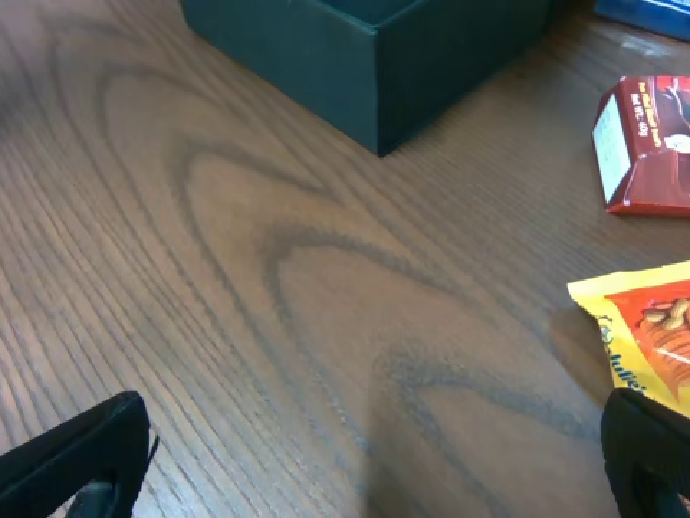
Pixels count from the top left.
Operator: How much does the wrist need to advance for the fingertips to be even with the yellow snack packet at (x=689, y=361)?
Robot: 6.9 cm in the pointing direction.
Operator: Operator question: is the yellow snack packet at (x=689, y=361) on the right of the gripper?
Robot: yep
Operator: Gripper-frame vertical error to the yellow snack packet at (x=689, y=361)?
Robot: It's 3.5 cm down in the gripper's frame.
